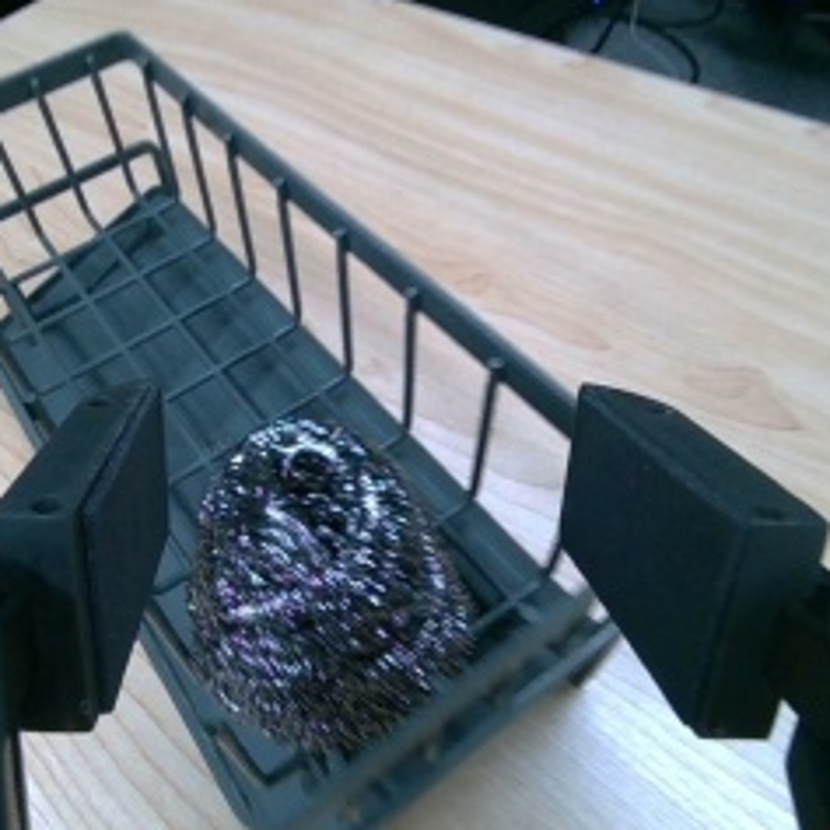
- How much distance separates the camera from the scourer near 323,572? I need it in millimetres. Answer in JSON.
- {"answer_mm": 133}
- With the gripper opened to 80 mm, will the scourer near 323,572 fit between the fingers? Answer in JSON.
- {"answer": true}
